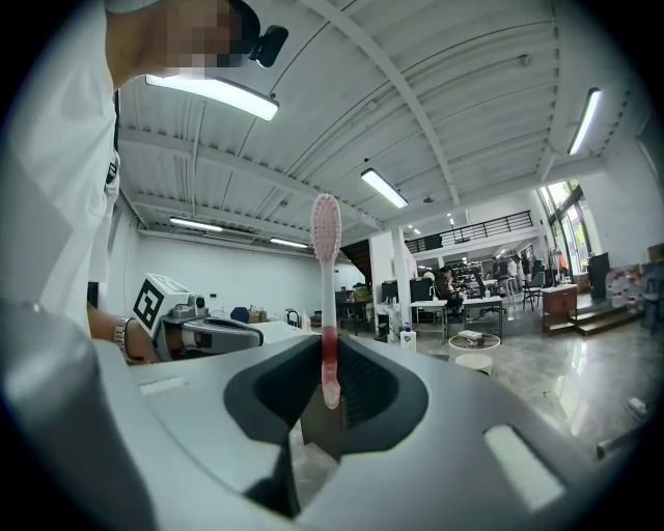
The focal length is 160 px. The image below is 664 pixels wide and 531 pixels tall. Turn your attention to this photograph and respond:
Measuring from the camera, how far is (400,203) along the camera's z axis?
96.92 inches

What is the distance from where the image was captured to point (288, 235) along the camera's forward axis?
4.52 metres

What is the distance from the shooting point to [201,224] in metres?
2.78

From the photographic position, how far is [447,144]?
149.6 cm

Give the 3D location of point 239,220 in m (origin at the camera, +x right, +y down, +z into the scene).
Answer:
(-2.106, -0.919, 3.193)

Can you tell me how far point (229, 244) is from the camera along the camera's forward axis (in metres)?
4.06

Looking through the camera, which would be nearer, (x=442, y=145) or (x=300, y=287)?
(x=442, y=145)

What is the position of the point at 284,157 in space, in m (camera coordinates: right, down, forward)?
(-0.628, -1.380, 1.816)

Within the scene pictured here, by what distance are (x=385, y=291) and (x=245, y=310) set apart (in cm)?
343.3

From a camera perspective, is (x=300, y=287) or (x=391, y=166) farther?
(x=300, y=287)

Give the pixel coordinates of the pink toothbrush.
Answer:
(327, 281)

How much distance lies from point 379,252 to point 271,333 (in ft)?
11.40

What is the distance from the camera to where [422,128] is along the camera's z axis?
1212 mm

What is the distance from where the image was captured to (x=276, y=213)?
3284mm

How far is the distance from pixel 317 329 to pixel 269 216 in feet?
11.28

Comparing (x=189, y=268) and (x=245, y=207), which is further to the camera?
(x=189, y=268)

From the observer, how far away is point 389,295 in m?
3.70

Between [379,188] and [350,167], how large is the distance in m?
0.52
